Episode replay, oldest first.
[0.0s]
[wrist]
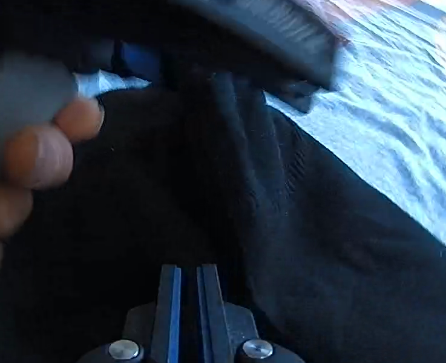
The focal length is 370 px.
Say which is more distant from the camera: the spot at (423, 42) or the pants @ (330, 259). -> The spot at (423, 42), I'd say.
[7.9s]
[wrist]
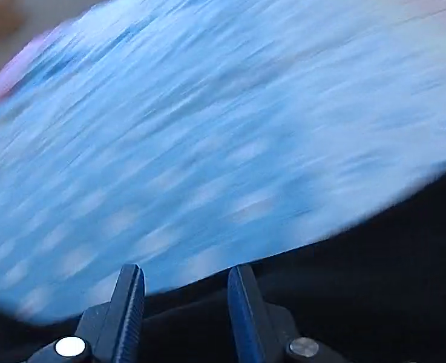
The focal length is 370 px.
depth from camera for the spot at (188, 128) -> It's 16.7 inches away.
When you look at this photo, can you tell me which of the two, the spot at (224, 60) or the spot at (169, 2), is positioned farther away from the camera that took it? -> The spot at (169, 2) is farther.
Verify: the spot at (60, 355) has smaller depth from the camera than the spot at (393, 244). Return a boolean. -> True
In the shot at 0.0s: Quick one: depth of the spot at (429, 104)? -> It's 11.6 inches away.
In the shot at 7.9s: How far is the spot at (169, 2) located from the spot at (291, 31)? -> About 23.6 inches, straight-line.
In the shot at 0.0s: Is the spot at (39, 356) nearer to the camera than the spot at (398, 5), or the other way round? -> Closer: the spot at (39, 356)
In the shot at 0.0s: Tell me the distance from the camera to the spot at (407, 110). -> Close to 11.1 inches.
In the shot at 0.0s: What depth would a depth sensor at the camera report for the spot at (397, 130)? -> The depth is 10.3 inches.
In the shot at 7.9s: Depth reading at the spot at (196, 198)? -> That's 12.9 inches.
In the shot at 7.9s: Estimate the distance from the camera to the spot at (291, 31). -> Somewhere near 20.4 inches.
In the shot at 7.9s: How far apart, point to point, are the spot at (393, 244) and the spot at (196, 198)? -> Around 7.1 inches, point to point.
